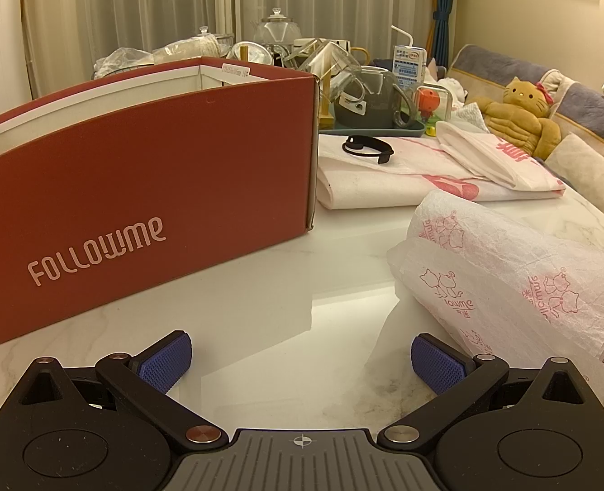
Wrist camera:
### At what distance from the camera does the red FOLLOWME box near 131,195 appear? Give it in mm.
151 mm

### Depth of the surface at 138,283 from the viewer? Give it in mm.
179 mm

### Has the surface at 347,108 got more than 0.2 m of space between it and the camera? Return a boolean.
True

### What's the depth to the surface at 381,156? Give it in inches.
11.5 in

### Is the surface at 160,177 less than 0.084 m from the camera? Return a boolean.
False

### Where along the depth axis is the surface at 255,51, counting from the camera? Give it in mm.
374 mm

